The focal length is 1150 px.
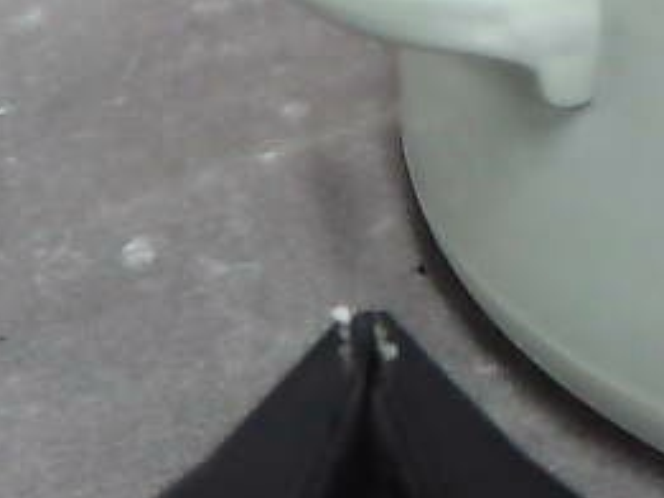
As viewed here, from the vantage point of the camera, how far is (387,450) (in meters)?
0.105

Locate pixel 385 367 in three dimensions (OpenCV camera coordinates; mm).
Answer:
(5, 12, 117)

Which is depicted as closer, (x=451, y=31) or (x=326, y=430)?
(x=326, y=430)

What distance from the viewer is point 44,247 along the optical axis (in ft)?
1.104

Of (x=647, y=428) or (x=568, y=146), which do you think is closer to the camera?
(x=568, y=146)

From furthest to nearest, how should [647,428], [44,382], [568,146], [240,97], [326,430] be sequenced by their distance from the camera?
[240,97]
[44,382]
[647,428]
[568,146]
[326,430]

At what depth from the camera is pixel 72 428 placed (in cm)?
28.5

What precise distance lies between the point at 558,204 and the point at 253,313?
0.113 metres

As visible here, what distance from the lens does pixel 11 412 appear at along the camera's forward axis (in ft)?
0.954

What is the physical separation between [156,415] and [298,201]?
82 mm

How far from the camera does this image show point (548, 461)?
10.31 inches

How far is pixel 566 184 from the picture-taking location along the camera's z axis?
8.33 inches

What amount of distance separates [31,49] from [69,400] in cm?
17.8

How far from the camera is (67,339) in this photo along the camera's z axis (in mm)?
308

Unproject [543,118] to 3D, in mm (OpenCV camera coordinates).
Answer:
(38, -24, 206)

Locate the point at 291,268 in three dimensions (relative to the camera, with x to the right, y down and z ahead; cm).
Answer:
(-1.1, 0.5, 31.8)

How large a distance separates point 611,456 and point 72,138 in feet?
0.670

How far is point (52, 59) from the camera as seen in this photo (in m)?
0.415

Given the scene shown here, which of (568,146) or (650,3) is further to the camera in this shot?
(568,146)

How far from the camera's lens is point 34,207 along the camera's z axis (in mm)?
352

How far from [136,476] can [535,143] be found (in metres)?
0.124

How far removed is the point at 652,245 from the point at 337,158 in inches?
6.38

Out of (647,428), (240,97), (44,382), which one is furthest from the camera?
(240,97)
